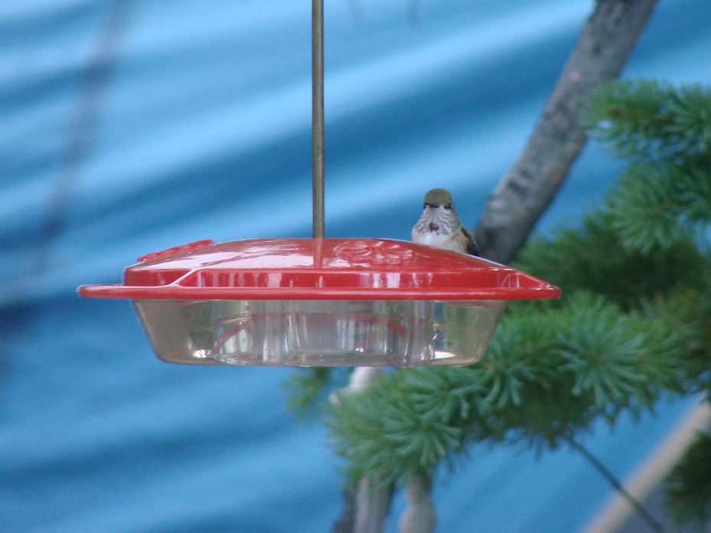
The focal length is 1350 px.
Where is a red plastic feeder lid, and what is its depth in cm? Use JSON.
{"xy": [320, 272], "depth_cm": 42.9}
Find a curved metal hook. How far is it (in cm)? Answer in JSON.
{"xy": [317, 33], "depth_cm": 50.2}
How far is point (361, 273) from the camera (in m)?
0.43
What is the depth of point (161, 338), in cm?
48.0
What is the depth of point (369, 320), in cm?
48.7
